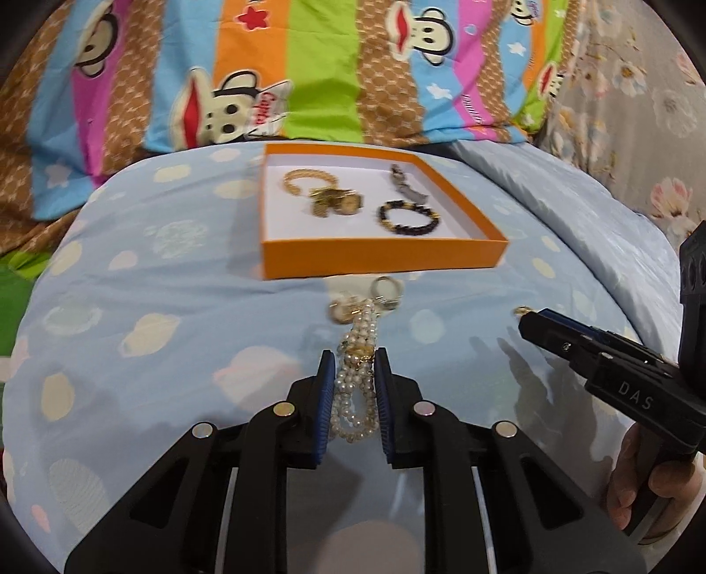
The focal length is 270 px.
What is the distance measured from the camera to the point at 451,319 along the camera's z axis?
0.180m

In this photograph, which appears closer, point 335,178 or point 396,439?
point 396,439

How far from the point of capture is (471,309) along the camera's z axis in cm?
19.0

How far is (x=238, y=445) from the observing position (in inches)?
2.48

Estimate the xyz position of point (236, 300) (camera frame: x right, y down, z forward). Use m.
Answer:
(-0.074, 0.008, 0.161)

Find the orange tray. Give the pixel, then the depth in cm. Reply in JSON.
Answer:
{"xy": [380, 261], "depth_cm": 18.9}

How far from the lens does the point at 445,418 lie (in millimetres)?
68

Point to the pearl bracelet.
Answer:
(355, 380)

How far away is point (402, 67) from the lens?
1.475 ft

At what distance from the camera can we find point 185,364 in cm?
12.4

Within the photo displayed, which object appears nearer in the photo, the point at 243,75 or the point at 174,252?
the point at 174,252

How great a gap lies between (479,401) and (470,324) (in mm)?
59

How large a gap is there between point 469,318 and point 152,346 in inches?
8.28

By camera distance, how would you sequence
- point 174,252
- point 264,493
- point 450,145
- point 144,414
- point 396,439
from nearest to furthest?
point 264,493 → point 396,439 → point 144,414 → point 174,252 → point 450,145

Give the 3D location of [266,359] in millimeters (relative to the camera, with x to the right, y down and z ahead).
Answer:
(-47, 39, 138)

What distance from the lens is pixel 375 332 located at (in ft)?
0.446

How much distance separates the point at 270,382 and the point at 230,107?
0.439m

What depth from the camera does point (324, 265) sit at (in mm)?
178

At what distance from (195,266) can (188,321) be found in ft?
0.160
